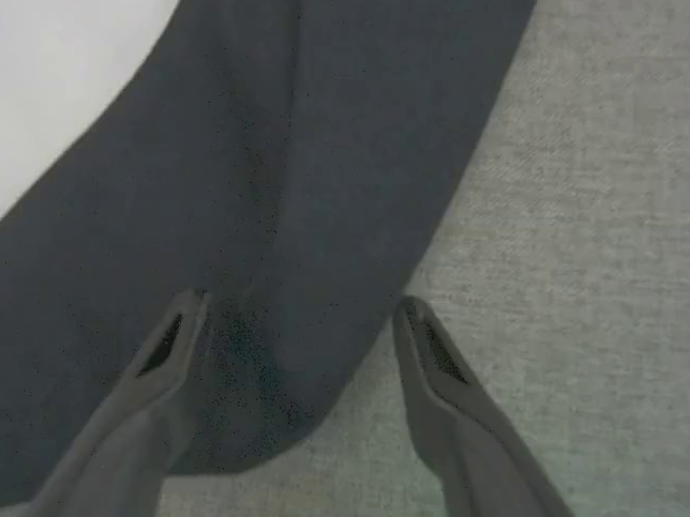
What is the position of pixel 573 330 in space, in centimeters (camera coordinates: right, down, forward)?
(4.8, 1.5, 12.0)

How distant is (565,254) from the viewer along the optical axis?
0.122m

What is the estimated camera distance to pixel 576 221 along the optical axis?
12.3 centimetres

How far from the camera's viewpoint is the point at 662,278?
0.121m

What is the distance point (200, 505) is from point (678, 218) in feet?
0.415

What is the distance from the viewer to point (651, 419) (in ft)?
0.382

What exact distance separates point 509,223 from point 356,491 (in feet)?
0.233

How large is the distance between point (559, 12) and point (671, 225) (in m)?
0.054

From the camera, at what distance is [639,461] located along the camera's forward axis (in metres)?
0.115

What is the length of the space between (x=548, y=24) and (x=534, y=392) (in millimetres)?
85

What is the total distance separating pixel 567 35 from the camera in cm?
12.7

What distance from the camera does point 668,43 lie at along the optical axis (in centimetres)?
12.6

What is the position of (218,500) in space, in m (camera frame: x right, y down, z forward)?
(-0.031, 0.059, 0.125)

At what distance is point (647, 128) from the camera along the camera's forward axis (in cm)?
12.4

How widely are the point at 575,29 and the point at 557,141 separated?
0.027 m

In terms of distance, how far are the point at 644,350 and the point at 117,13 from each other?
0.152 m

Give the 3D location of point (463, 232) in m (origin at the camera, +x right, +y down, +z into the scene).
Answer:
(0.026, -0.006, 0.125)

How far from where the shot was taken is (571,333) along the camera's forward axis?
120 millimetres
